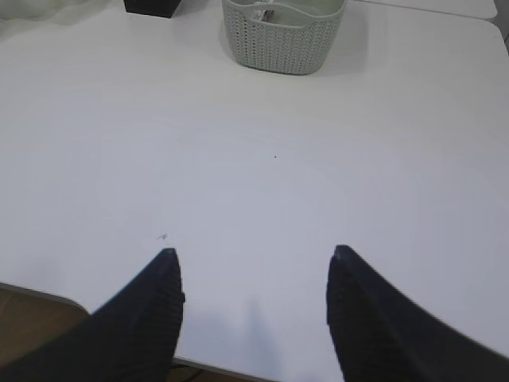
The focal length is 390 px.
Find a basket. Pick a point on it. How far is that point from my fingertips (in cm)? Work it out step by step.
Where the fingertips would meet: pixel (252, 257), depth ≈ 12.1 cm
Basket: pixel (281, 36), depth ≈ 46.7 cm
Ahead = object depth - fingertip depth = 46.7 - 12.1 = 34.6 cm
Right of the fingertips ≈ 3.2 cm
Down from the fingertips ≈ -19.2 cm
Total distance = √(ahead² + right² + down²) = √(34.6² + 3.2² + (-19.2)²) = 39.7 cm
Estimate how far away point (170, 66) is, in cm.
52.1
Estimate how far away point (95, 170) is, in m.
0.408
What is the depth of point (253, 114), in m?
0.470
